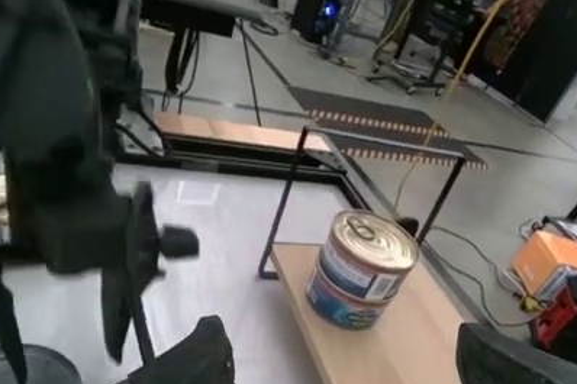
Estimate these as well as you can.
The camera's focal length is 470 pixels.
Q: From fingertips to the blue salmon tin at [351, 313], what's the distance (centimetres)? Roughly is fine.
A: 33
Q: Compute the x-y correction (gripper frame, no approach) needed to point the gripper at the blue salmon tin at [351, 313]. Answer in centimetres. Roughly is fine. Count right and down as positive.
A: [3, 14]
